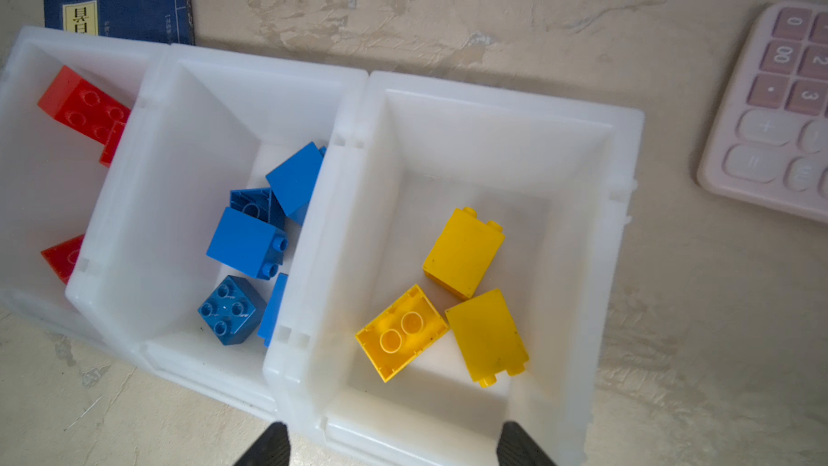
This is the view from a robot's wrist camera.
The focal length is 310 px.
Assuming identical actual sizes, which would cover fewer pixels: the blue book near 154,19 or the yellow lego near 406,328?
The blue book
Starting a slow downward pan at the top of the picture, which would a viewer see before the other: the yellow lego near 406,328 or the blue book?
The blue book
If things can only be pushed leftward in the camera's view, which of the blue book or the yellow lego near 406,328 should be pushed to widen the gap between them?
The blue book
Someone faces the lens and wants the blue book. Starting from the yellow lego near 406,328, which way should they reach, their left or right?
Right
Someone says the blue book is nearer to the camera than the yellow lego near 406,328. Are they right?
No
